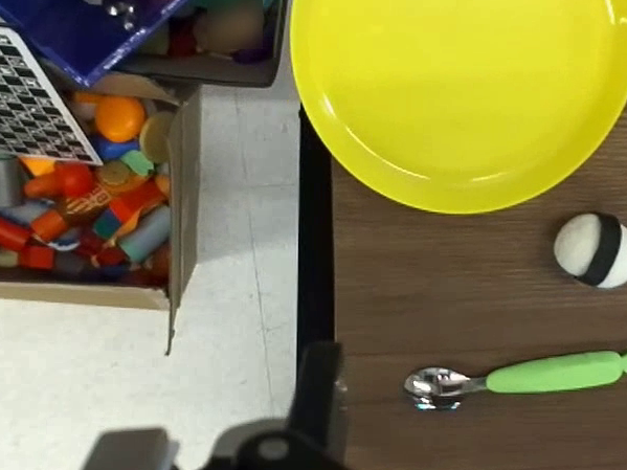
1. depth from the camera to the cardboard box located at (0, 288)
Depth: 1.02m.
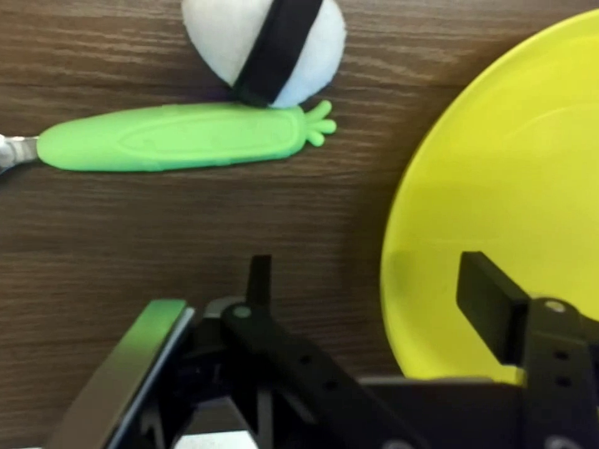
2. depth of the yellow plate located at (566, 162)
Depth: 0.19m.
